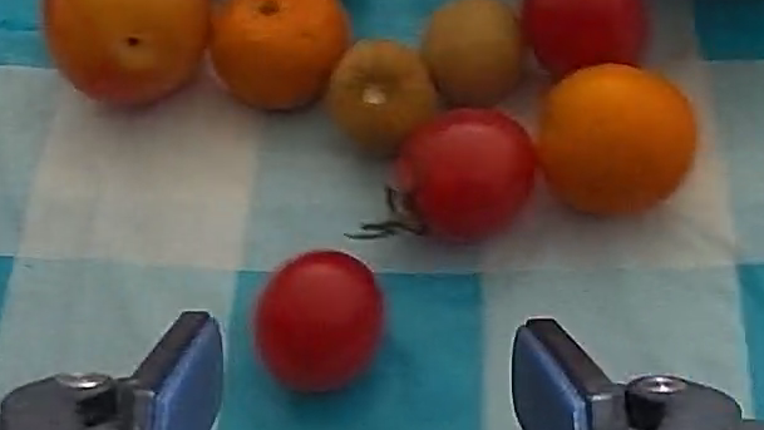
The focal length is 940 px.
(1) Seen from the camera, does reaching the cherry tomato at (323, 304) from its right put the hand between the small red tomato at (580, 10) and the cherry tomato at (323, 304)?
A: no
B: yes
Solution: B
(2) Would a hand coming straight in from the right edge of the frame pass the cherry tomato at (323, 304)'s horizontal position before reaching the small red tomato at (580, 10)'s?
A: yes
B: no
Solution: B
